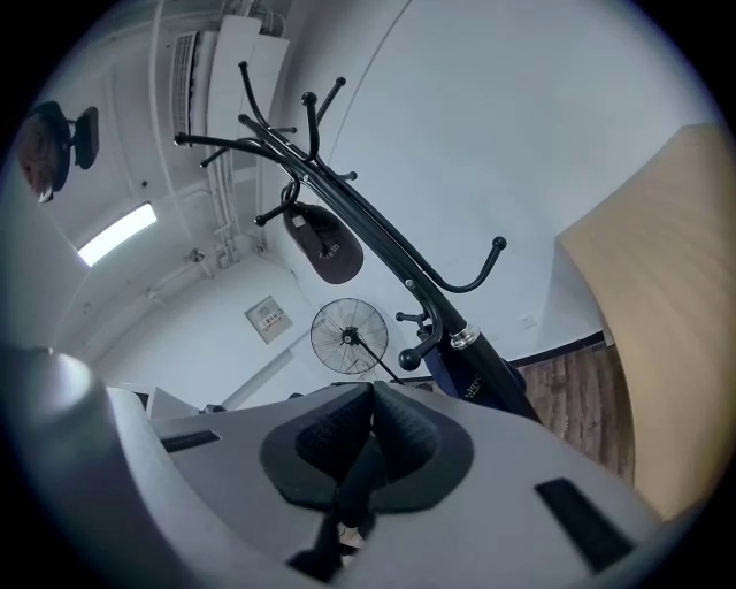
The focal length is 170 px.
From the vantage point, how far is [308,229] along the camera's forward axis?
0.479 meters

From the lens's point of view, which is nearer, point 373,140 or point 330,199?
point 330,199

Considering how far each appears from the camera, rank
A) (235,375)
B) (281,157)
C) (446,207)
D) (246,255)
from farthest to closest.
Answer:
(246,255) → (235,375) → (446,207) → (281,157)

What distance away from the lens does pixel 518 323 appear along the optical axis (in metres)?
1.005

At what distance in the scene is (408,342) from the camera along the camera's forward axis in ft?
6.210

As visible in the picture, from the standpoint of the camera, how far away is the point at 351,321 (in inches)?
80.19

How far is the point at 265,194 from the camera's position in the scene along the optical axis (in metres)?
2.057

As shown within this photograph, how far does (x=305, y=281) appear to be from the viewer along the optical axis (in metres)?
2.667

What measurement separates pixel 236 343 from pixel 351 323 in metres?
1.699

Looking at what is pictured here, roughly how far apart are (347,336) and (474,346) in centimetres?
182.6

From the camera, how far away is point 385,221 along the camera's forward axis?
27.5 centimetres

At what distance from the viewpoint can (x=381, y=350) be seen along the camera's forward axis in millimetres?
2034

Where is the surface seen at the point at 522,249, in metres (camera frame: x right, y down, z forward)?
(0.845, -0.270, 0.776)

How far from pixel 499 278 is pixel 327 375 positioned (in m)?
2.442

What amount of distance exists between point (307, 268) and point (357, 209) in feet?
7.599

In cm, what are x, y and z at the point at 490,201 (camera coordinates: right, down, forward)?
(63.8, -51.2, 76.0)

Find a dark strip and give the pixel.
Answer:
(354,482)
